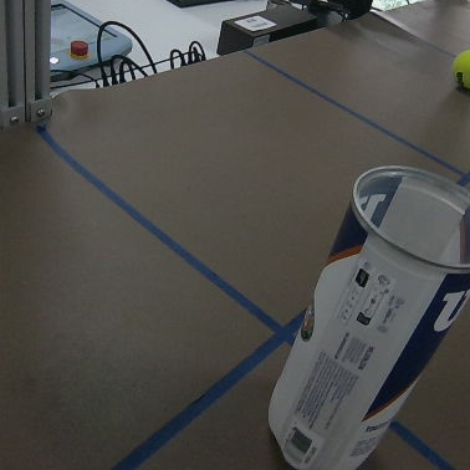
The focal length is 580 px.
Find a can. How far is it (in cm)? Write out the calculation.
Pixel: (367, 330)
Edges: (316, 287), (428, 359)
Size in the image = √((428 − 316)² + (359 − 287)²) = 133 px
True size ≈ 6.8 cm
Depth = focal length × true size ÷ size in the image = 580 × 6.8 ÷ 133 = 29.7 cm
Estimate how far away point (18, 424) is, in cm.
37.4
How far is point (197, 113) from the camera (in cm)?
73.5
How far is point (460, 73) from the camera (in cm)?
95.8
